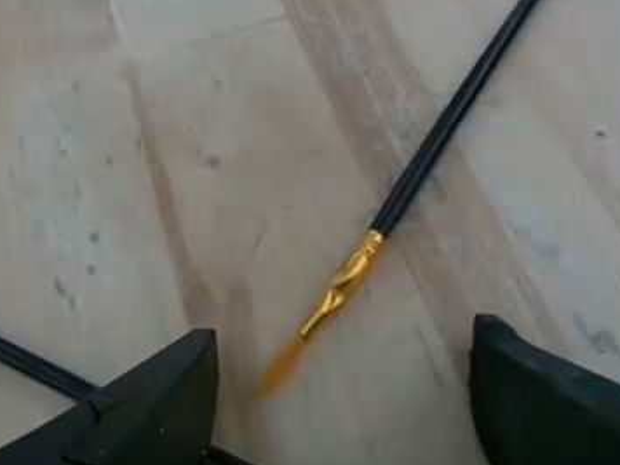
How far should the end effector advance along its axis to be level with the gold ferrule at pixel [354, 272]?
The gold ferrule at pixel [354, 272]: 12 millimeters.
